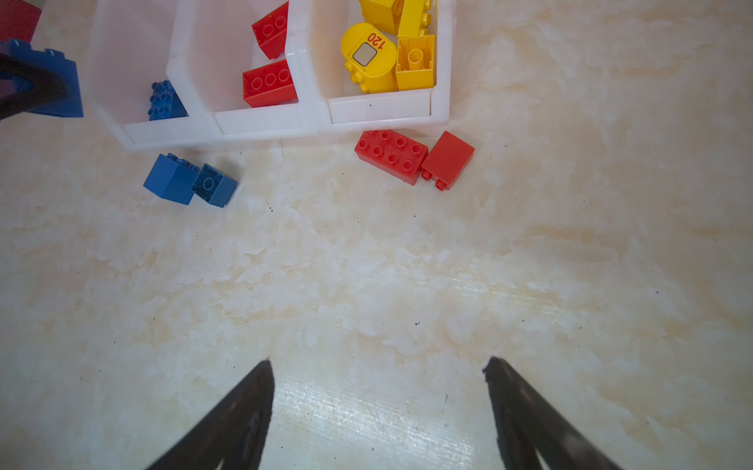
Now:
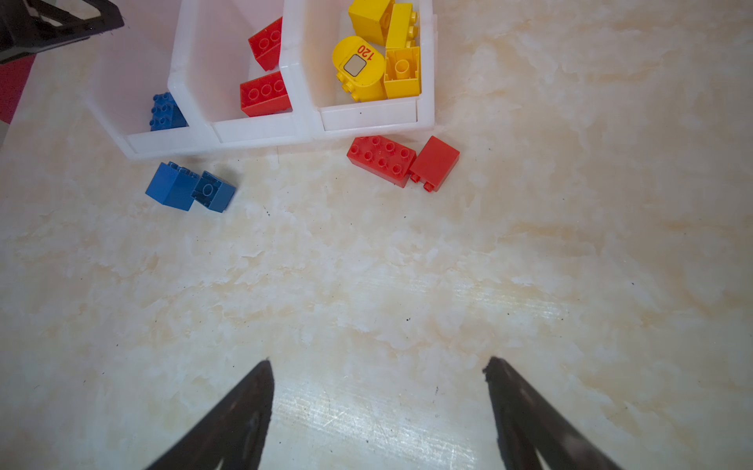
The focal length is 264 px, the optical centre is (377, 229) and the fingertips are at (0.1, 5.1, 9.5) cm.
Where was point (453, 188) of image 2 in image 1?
[467, 186]
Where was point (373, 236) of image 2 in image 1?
[381, 235]
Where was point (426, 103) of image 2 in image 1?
[441, 96]
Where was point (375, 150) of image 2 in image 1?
[385, 145]
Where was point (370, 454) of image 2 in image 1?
[375, 463]
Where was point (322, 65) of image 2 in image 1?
[329, 54]
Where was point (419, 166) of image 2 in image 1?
[431, 163]
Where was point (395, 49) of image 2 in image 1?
[408, 38]
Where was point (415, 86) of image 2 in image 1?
[429, 77]
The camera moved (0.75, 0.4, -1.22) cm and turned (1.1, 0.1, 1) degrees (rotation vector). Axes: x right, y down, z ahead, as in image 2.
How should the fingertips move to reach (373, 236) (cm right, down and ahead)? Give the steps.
In image 1: (381, 235)
Lens distortion: small
Corrected for the turn = (381, 235) rotated by (-1.1, -0.1, -1) degrees = (381, 240)
Shift in x = 381 − 373 = 8 px, too small to triangulate
Estimated depth ≈ 26.7 cm
Right of the camera = (x − centre x) × depth / focal length = (373 − 377) × 26.7 / 264 = -0.4 cm
Down from the camera = (y − centre y) × depth / focal length = (236 − 229) × 26.7 / 264 = 0.7 cm
From the fingertips = (right, down, depth) − fingertips = (-0.4, 0.7, 26.7) − (0.1, 5.1, 9.5) = (-0.5, -4.4, 17.2) cm
Between the fingers? no
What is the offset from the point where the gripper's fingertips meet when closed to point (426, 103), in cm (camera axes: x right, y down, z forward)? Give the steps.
In image 1: (441, 96)
Lens distortion: small
Corrected for the turn = (441, 96) rotated by (-1.1, -0.1, -1) degrees = (438, 101)
Shift in x = 438 − 426 = 12 px
Pixels from centre = 438 − 377 = 61 px
Depth = (focal length × move right − pixels from centre × move ahead) / shift = (264 × 0.75 − 61 × (-1.22)) / 12 = (198 − (-74.42)) / 12 = 272.42 / 12 = 22.7 cm
Right of the camera ≈ 4.3 cm
Down from the camera ≈ -10.1 cm
From the fingertips = (right, down, depth) − fingertips = (4.3, -10.1, 22.7) − (0.1, 5.1, 9.5) = (4.2, -15.2, 13.2) cm
Between the fingers? no
